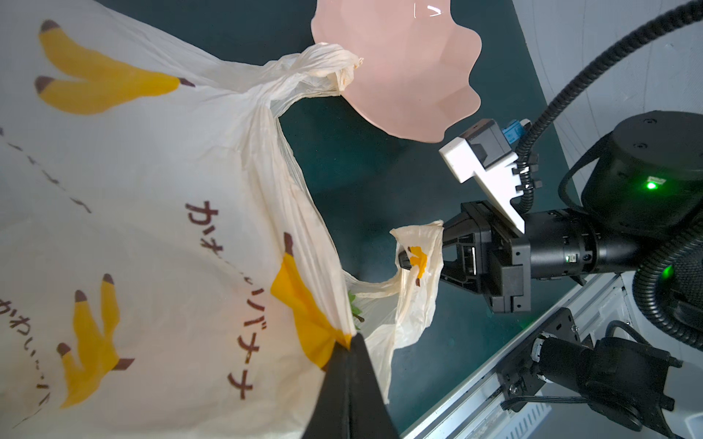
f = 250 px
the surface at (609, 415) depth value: 314 millimetres.
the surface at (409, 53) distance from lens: 368 millimetres.
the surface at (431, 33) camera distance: 363 millimetres.
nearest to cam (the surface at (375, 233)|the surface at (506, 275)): The surface at (506, 275).
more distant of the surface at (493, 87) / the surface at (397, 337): The surface at (493, 87).
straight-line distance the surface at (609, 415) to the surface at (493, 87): 486 millimetres.
